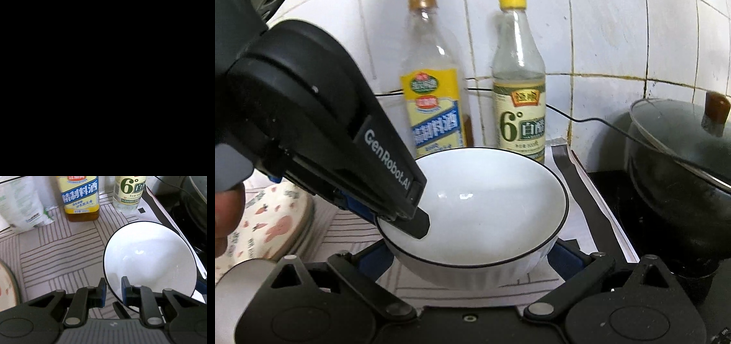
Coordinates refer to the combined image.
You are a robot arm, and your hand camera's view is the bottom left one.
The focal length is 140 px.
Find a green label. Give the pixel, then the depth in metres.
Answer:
(133, 183), 0.233 metres

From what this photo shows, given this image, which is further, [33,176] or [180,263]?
[33,176]

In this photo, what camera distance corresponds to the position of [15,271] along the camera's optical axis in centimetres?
26.2

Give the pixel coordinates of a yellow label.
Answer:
[79, 188]

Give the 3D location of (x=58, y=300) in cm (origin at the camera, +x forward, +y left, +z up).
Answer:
(8.2, 2.9, -2.6)

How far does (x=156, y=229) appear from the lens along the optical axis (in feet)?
0.558

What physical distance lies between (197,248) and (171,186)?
25.1 cm

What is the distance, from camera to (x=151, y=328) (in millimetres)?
57

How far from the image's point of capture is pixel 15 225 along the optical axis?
25.1 centimetres

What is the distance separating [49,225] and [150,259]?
0.788 feet

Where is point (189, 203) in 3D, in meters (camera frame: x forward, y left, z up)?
(0.278, -0.211, 0.137)

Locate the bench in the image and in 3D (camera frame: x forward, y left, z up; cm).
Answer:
(59, 252), at (28.0, 9.2, 1.4)

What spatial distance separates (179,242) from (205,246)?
238mm

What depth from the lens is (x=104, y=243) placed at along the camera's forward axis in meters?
0.290

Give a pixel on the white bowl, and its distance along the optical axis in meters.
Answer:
(150,260), 0.179 meters

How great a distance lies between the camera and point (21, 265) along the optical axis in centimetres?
26.8

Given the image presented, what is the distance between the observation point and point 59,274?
10.37 inches

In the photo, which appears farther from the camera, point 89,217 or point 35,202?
point 89,217

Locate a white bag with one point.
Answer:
[17, 205]

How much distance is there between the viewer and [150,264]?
0.586 ft

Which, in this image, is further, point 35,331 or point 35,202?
point 35,202

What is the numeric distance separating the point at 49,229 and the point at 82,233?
3.06 inches
